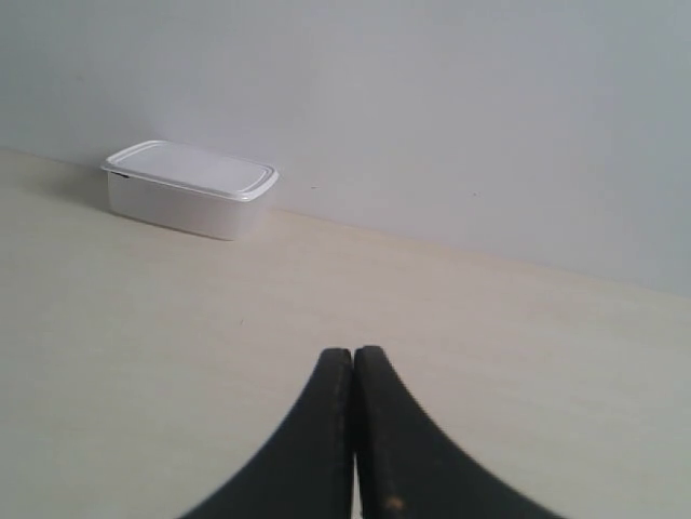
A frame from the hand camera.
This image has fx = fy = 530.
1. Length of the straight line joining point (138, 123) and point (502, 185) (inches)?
19 in
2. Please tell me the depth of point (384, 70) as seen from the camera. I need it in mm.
651 mm
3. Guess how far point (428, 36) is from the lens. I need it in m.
0.63 m
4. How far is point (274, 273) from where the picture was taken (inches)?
23 in
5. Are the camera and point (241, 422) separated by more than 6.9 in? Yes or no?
Yes
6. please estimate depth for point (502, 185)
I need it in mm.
696 mm
